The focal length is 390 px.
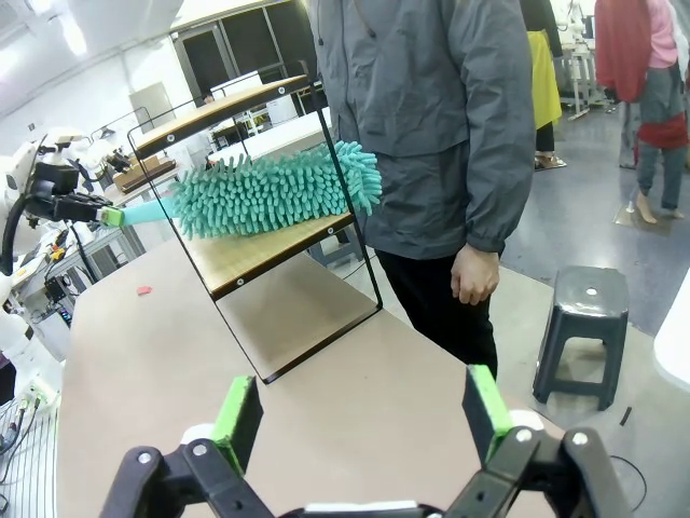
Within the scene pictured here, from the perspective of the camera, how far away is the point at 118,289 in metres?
0.944

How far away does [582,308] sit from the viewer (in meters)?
0.994

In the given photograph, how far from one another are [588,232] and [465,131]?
68.78 inches

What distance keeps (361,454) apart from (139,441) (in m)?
0.334

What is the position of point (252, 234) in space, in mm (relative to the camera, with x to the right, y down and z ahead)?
(-130, -47, 529)

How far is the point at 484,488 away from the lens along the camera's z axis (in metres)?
0.077

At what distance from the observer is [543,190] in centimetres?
239.9

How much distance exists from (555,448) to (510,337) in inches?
61.76

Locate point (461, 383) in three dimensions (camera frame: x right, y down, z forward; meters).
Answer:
(0.134, 0.132, 0.421)

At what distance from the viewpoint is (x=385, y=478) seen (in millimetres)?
350

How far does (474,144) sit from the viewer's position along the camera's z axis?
527 mm

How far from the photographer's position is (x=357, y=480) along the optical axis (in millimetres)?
357

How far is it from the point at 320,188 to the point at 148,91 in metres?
6.077

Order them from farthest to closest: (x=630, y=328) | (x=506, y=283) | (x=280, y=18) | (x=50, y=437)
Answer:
(x=280, y=18), (x=506, y=283), (x=630, y=328), (x=50, y=437)

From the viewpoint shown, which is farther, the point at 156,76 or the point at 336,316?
the point at 156,76

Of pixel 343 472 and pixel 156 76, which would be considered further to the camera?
pixel 156 76

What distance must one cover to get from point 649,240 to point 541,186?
38.56 inches

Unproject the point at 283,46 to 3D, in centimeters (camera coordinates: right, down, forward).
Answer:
(-119.4, -420.0, 646.9)

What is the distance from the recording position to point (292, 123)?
2.322m

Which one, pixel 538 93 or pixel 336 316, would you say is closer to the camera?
pixel 336 316

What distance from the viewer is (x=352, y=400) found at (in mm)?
448

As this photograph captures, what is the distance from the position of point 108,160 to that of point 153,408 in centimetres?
219.5

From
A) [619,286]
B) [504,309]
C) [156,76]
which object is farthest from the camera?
[156,76]
